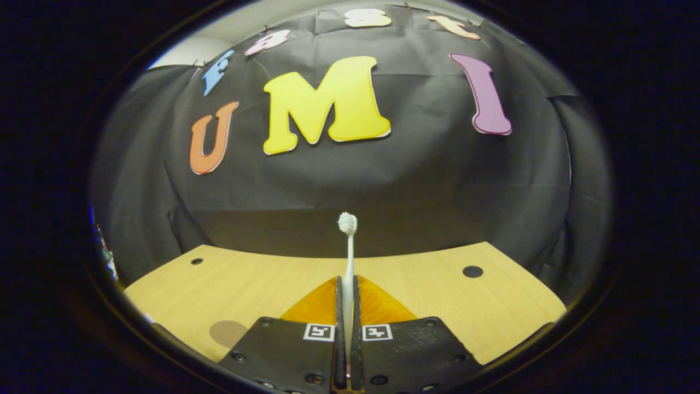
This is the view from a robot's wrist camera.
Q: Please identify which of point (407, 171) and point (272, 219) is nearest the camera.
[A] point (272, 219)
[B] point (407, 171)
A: [B]
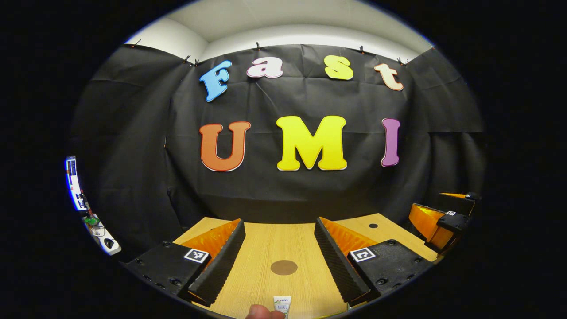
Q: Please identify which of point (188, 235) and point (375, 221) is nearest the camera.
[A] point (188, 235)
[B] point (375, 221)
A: [A]
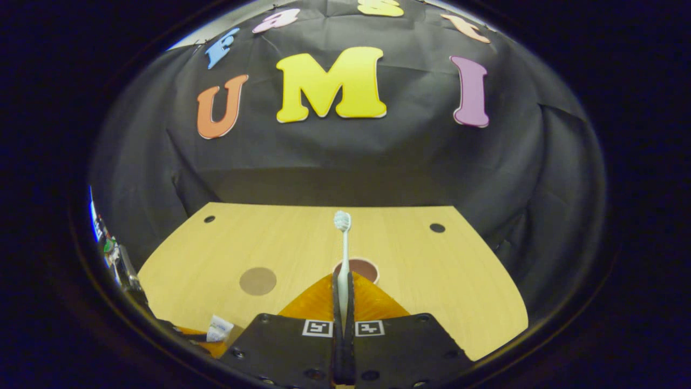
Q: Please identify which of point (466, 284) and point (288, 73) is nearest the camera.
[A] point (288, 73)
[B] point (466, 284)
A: [B]
